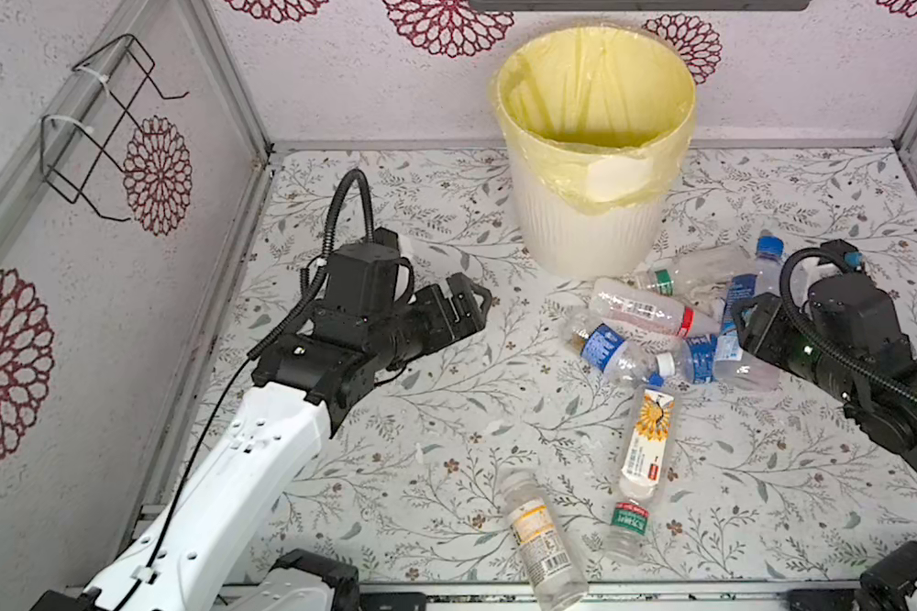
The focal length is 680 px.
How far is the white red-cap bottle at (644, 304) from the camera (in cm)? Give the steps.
Opposite edges: (591, 290), (696, 319)
Real size: about 15.4 cm
Apparent size = sqrt((696 - 591)^2 + (319 - 290)^2) = 109 px
Depth = focal length * real size / apparent size = 680 * 15.4 / 109 = 96.1 cm
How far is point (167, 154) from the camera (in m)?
0.993
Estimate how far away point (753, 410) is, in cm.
92.0
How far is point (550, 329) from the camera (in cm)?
100.1
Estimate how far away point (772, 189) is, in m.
1.179
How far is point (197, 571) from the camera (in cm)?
42.8
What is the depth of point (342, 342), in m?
0.613
